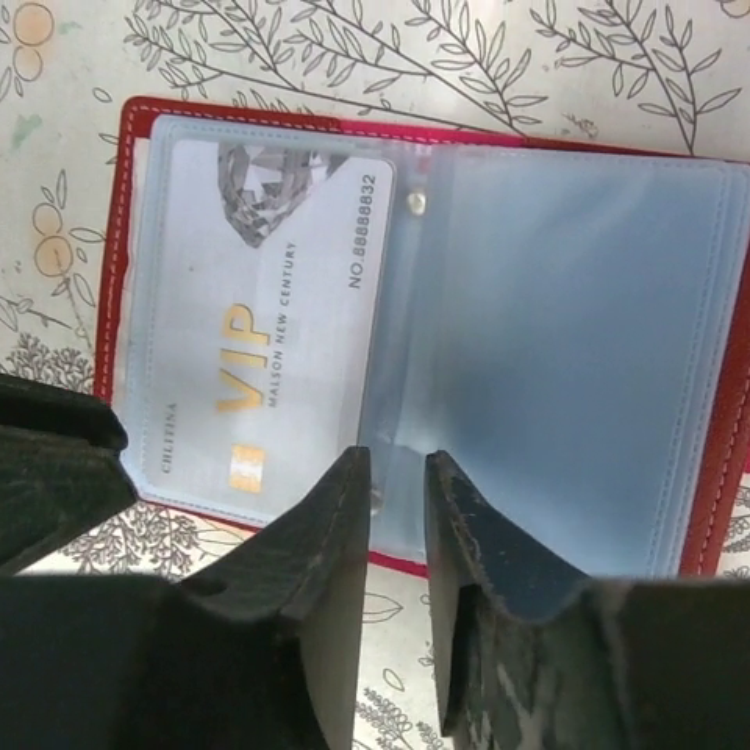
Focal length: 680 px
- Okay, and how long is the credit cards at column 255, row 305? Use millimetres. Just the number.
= 89
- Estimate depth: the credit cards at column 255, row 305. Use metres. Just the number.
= 0.157
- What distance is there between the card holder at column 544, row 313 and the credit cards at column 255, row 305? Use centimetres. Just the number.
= 6.6
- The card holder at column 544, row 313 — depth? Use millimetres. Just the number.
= 143
